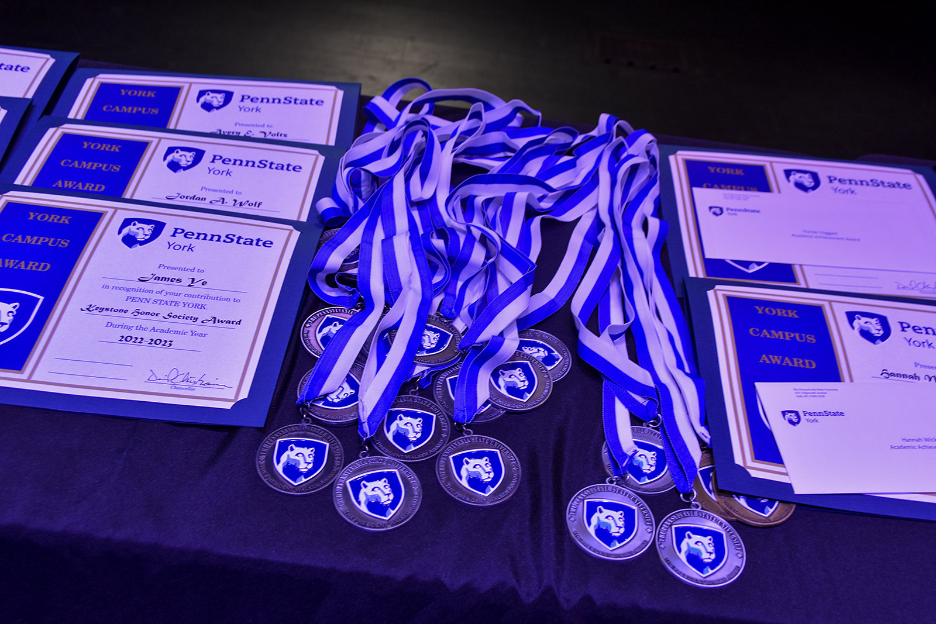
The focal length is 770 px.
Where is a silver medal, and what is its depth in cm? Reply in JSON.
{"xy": [609, 522], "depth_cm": 55.6}
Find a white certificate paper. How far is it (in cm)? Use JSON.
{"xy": [178, 169], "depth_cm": 71.4}
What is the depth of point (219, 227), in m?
0.663
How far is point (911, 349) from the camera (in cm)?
63.7
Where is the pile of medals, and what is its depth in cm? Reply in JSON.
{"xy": [482, 314], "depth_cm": 63.1}
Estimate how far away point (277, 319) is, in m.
0.621
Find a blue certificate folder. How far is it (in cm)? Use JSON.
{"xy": [204, 102], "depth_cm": 79.2}
